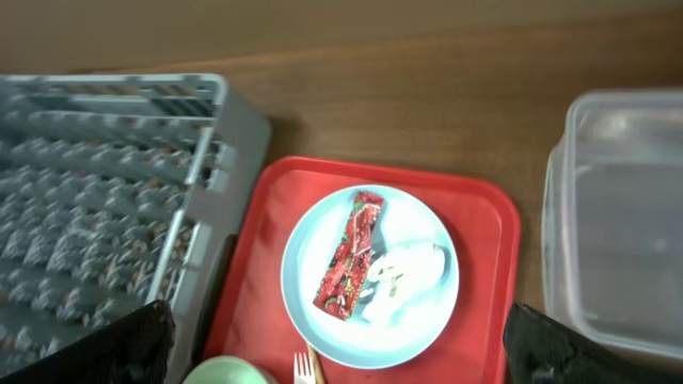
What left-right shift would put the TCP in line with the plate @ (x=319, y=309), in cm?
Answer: 2.1 left
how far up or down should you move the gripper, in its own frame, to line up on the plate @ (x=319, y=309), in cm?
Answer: 19.3 down
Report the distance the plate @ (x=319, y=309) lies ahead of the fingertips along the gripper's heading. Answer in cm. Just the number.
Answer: 20.7
